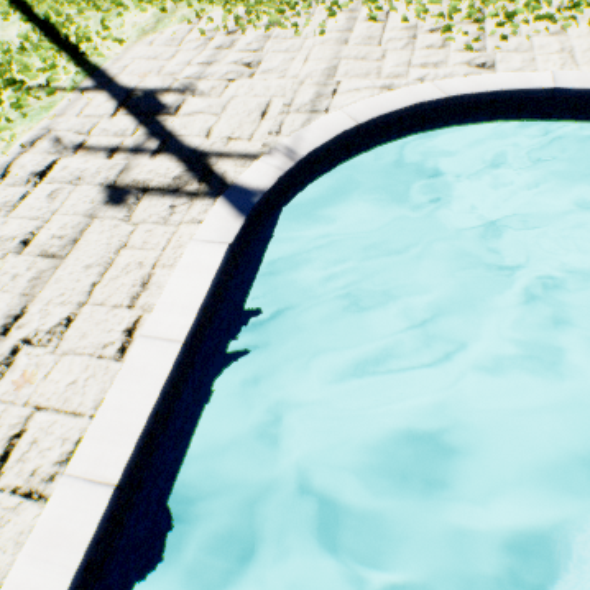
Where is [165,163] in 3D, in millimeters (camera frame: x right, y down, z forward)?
(-1147, -1176, 4542)

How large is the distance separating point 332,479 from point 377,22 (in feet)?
17.1

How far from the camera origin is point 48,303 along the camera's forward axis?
3.61m

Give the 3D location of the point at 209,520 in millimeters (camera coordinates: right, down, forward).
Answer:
(-632, 1635, 4183)

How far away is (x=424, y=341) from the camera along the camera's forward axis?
6.58 m

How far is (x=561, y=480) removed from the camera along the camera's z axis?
5.32 m

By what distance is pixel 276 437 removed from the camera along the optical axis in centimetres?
588

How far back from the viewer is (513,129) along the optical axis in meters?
5.02

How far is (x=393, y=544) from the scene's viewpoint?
5.24 metres

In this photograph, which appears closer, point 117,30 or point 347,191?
point 347,191

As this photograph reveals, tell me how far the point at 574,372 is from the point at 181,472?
454 cm

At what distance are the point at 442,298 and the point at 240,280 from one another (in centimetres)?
366

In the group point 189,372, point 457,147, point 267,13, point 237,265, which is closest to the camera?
point 189,372

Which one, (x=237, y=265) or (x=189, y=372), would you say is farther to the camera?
(x=237, y=265)

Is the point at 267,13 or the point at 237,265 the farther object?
the point at 267,13

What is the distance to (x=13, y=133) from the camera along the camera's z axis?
5113 millimetres

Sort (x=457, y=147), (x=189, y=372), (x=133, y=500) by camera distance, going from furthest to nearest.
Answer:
(x=457, y=147), (x=189, y=372), (x=133, y=500)

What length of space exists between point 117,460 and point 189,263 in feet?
4.44

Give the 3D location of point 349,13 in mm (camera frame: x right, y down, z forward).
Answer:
(691, -3587, 6268)

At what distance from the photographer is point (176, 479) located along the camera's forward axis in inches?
138

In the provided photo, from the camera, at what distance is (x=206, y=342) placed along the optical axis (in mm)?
3675

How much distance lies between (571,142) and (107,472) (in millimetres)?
4901

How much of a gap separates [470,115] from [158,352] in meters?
3.69
